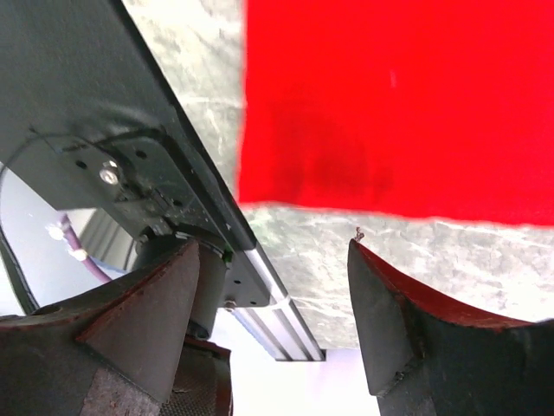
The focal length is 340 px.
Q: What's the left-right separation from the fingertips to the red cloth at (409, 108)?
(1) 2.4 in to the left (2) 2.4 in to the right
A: (2) 2.4 in to the right
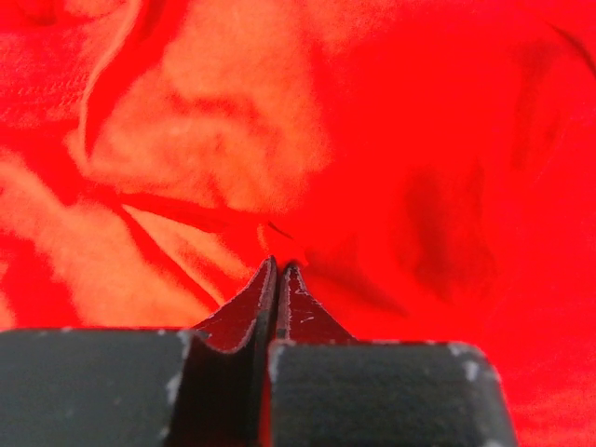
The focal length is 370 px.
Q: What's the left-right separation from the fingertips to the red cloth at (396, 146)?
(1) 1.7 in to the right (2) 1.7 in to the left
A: (1) 1.7 in to the right
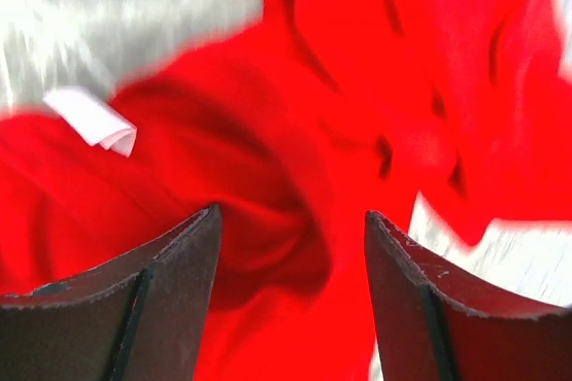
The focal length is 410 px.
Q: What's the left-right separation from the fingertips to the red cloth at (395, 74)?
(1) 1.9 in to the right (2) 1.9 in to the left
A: (1) 1.9 in to the right
